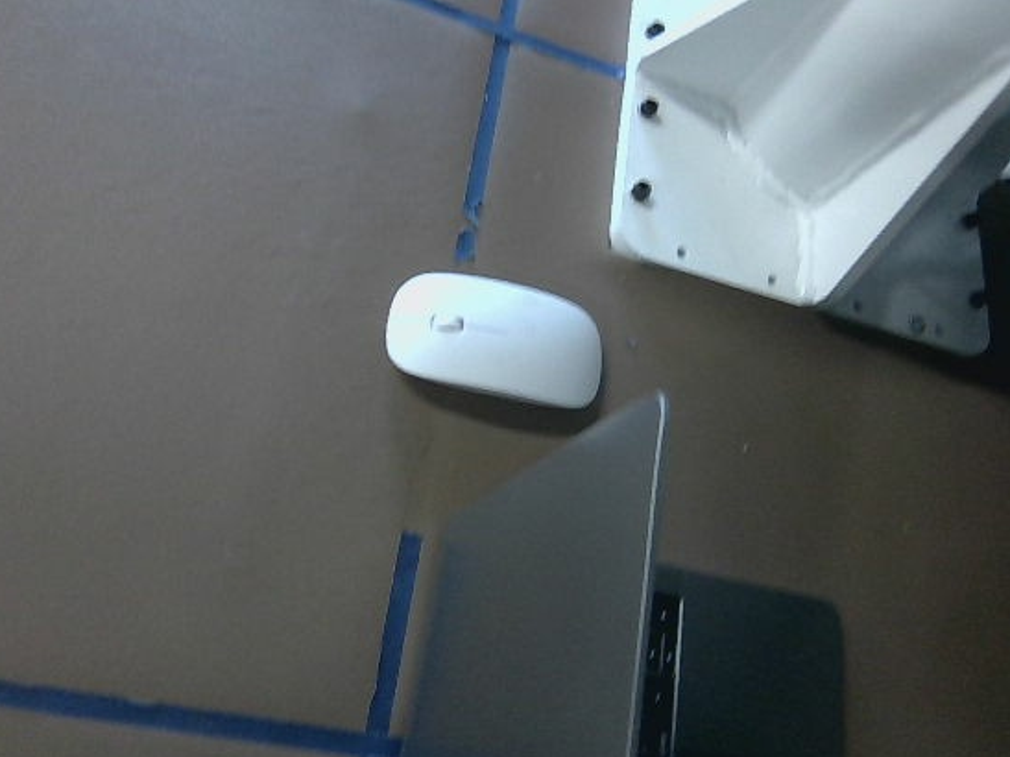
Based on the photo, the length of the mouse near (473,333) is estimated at eleven centimetres.
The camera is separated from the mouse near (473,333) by forty-one centimetres.
